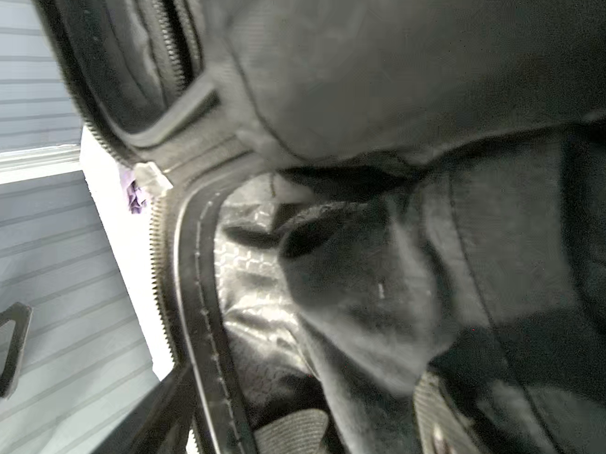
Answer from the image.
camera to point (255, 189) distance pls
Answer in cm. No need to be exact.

10 centimetres

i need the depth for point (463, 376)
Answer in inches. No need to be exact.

3 inches

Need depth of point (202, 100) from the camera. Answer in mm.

64 millimetres

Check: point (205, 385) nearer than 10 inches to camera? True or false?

true

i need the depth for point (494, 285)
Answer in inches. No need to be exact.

3 inches

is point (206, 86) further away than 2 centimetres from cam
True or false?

true

